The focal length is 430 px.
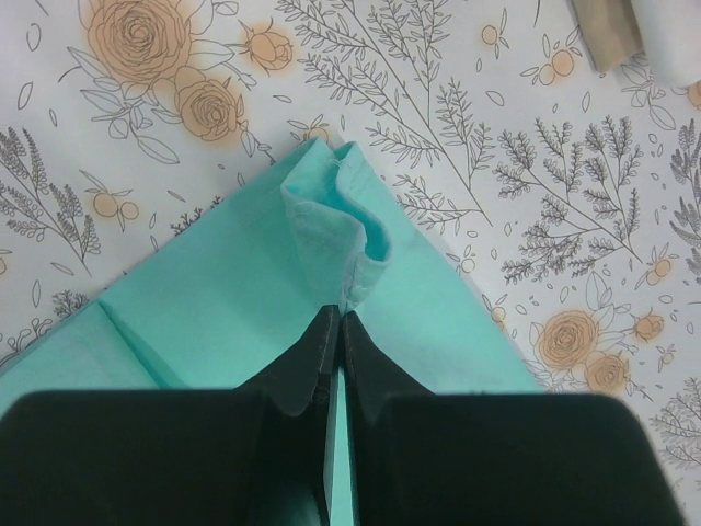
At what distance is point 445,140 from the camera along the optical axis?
0.218 m

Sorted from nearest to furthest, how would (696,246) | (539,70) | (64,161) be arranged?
(64,161)
(539,70)
(696,246)

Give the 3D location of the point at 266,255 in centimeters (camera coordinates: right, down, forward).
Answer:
(-3.7, -0.6, 21.5)

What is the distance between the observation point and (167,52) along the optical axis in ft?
0.622

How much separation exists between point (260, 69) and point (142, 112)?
57 millimetres

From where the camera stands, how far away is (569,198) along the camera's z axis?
0.774ft

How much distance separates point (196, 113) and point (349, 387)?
165mm

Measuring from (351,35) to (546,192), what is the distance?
5.15 inches

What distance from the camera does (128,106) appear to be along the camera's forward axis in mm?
193

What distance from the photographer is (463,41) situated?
0.206 meters

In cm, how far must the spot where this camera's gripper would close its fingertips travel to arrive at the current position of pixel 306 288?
7.3

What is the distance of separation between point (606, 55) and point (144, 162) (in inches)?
9.07

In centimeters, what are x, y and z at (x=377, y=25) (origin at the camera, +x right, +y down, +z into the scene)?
(1.7, -11.3, 19.9)

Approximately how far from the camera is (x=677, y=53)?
0.617 feet

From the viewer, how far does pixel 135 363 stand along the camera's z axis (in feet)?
0.721

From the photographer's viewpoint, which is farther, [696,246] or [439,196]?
[696,246]

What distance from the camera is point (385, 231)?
190 millimetres

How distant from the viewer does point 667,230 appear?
0.821 ft

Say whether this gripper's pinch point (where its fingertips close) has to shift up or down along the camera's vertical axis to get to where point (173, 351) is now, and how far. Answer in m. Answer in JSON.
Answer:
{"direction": "down", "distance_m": 0.025}

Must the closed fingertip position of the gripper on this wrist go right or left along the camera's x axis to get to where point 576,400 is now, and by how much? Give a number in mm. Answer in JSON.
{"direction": "right", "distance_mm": 19}

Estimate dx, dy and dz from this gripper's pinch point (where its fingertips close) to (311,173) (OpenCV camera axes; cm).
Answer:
(-1.2, -6.0, 4.5)

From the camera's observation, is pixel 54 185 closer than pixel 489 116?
Yes

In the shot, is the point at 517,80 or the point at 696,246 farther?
the point at 696,246

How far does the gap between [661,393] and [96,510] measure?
349 millimetres

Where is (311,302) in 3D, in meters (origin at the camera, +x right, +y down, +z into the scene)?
(-0.016, 0.018, 0.222)

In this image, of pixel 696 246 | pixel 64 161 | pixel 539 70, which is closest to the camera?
pixel 64 161

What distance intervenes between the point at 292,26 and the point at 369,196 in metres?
0.085
